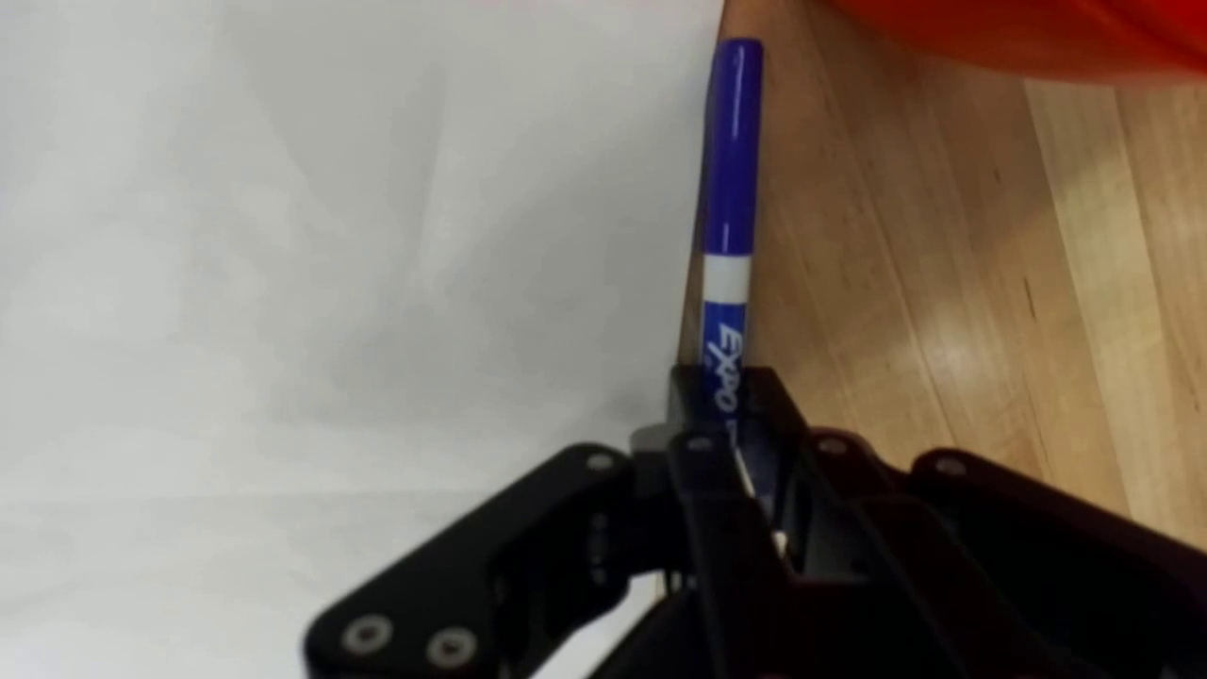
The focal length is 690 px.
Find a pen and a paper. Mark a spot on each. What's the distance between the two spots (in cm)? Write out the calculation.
Pen: pixel (735, 92), depth ≈ 14.9 cm
Paper: pixel (350, 194), depth ≈ 14.8 cm
Difference in the image plane ≈ 8.5 cm
Depth difference = 14.9 − 14.8 = 0.1 cm
Total distance = √(difference in the image plane² + depth difference²) = √(8.5² + 0.1²) = 8.5 cm
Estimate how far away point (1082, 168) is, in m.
0.191
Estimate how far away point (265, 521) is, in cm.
15.9
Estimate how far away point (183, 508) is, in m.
0.154
